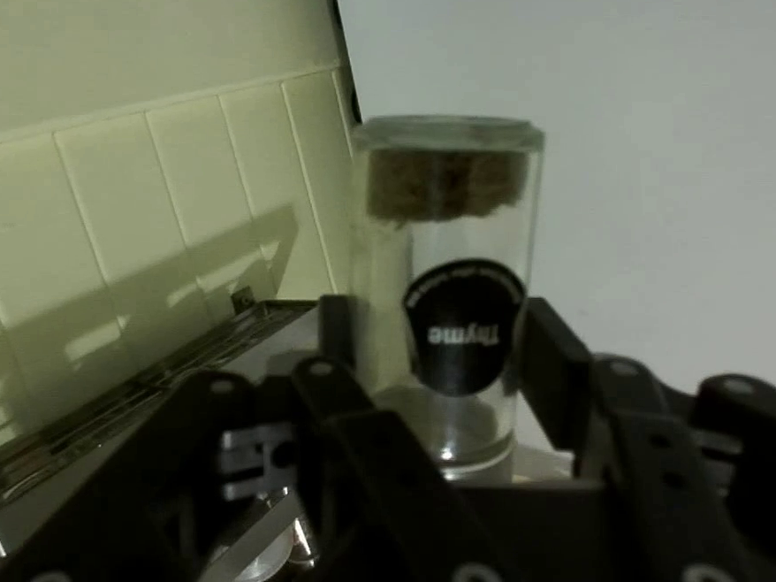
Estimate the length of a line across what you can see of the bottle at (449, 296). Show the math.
Real size ~ 3.8 cm
Opposite edges: (352, 295), (525, 297)
Apparent size = sqrt((525 - 352)**2 + (297 - 295)**2) = 173 px
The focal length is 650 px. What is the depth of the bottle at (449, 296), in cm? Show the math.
Depth = focal length * real size / apparent size = 650 * 3.8 / 173 = 14.3 cm
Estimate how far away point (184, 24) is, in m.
0.532
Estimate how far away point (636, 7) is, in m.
0.478
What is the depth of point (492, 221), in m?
0.135
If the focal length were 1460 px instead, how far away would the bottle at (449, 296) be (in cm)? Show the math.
Depth = focal length * real size / apparent size = 1460 * 3.8 / 173 = 32.1 cm
